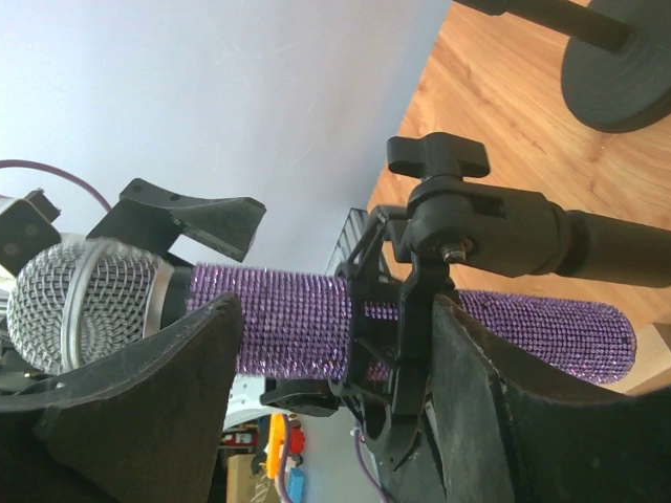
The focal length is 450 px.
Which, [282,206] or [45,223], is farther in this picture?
[282,206]

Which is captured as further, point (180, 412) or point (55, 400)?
point (180, 412)

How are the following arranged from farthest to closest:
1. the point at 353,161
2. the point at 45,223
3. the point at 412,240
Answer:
the point at 353,161 → the point at 45,223 → the point at 412,240

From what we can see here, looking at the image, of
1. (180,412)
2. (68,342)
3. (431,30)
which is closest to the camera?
(180,412)

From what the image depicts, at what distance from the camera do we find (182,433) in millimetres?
98

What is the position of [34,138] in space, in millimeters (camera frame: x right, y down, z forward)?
(-403, -151, 604)

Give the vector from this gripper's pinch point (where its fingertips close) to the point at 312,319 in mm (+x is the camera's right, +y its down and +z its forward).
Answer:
(-6, 8, 16)

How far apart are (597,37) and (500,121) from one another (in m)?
0.143

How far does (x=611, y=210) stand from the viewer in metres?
0.291

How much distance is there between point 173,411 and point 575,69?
0.340 metres

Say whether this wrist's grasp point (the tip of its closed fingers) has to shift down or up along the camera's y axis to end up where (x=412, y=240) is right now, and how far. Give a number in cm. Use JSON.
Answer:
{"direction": "up", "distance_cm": 2.1}

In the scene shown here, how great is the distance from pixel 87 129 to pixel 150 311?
545 millimetres

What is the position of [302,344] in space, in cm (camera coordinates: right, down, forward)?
(-1.2, 3.4, 16.5)

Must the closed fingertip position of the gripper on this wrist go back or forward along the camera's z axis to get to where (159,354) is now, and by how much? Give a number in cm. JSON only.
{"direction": "back", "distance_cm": 5.6}

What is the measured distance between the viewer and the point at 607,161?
298 millimetres

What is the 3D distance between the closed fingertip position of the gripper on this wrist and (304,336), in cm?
2.2

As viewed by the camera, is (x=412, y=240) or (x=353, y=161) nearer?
(x=412, y=240)

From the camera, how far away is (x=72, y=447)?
0.061m

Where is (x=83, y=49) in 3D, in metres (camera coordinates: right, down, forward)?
(-0.304, -0.244, 0.544)

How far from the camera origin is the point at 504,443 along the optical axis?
6.4cm

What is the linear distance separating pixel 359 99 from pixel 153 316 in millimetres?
532

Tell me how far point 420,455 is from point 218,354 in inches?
15.93

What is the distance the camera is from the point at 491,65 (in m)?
0.439

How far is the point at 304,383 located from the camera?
0.491 metres

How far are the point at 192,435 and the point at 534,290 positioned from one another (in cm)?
31.1

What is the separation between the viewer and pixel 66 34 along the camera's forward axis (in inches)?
20.89

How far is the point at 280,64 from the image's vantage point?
0.587 metres
